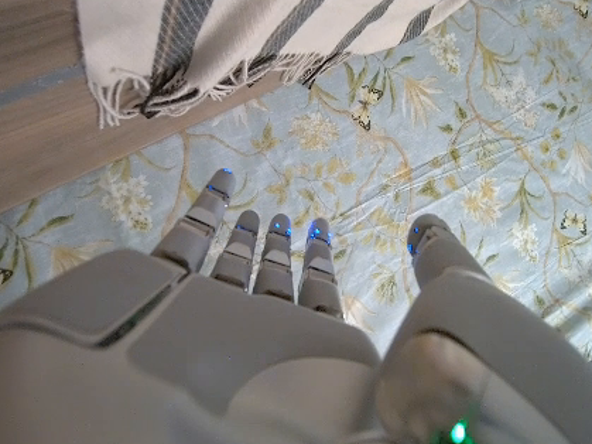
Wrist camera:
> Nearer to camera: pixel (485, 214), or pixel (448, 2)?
pixel (448, 2)
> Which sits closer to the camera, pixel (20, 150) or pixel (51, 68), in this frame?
pixel (51, 68)
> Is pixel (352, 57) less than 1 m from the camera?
yes
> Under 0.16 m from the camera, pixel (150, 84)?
no
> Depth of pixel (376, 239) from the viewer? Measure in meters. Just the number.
0.612
